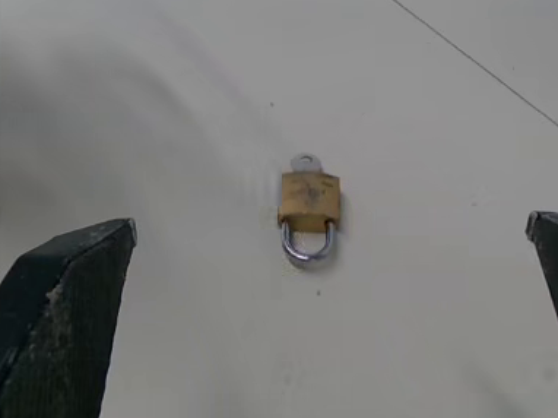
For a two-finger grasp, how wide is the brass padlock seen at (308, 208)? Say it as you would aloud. Twenty-three millimetres
